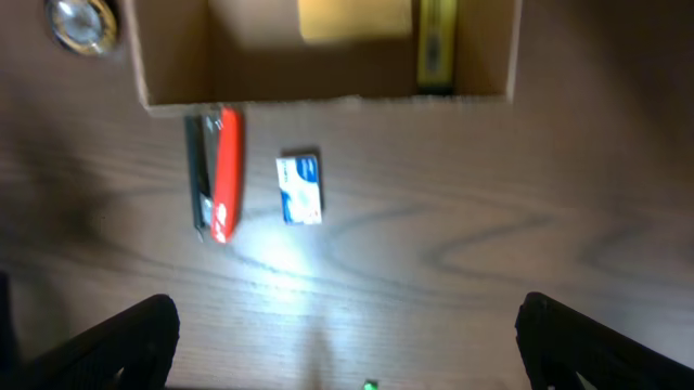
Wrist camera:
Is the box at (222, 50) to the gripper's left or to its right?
left

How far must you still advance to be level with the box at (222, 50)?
approx. 21.0 cm

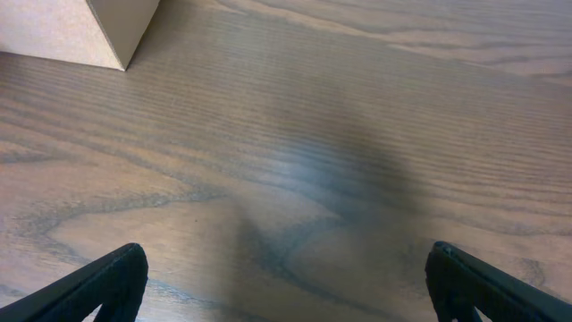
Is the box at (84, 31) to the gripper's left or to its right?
left

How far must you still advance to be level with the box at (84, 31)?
approx. 14.9 cm

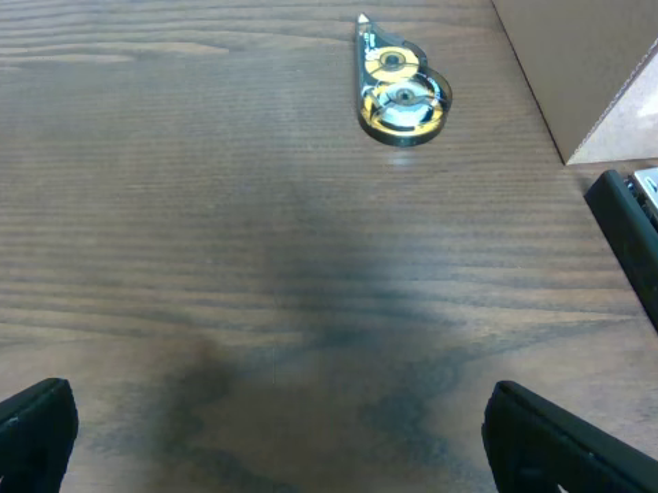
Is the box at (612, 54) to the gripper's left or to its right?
right

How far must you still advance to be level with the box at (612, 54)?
approx. 12.8 cm

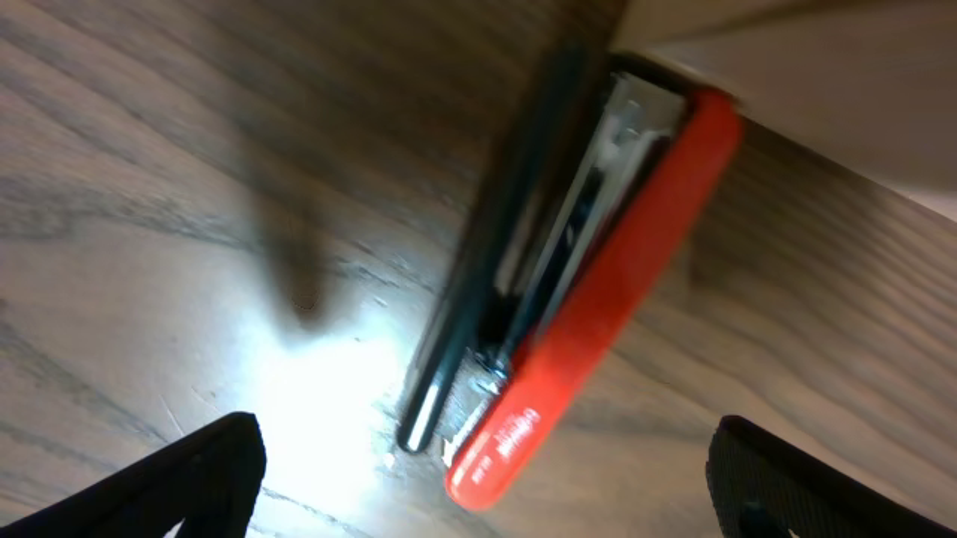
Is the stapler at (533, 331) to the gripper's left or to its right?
right

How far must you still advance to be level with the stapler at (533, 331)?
approx. 1.4 cm

